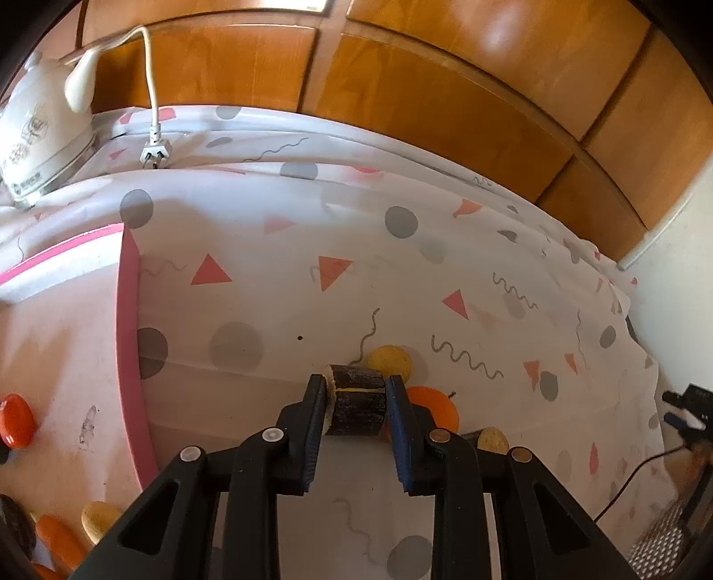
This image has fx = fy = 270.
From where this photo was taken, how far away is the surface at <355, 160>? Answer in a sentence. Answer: The distance between the camera and the surface at <355, 160> comes out to 255 millimeters.
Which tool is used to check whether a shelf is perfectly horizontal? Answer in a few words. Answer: A spirit level
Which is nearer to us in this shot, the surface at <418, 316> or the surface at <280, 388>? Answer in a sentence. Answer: Looking at the surface at <418, 316> and the surface at <280, 388>, what sits nearer the lens is the surface at <280, 388>.
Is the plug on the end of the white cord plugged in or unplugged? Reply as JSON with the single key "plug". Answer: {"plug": "unplugged"}
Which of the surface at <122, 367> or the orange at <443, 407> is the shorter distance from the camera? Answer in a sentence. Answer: Comparing the surface at <122, 367> and the orange at <443, 407>, the smaller distance from the camera belongs to the surface at <122, 367>.
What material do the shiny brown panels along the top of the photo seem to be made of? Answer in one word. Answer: Wood
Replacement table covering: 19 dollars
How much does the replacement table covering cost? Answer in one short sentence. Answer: The replacement table covering costs 19 dollars.
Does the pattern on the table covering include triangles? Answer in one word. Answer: Yes
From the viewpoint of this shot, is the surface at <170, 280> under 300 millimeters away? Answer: yes
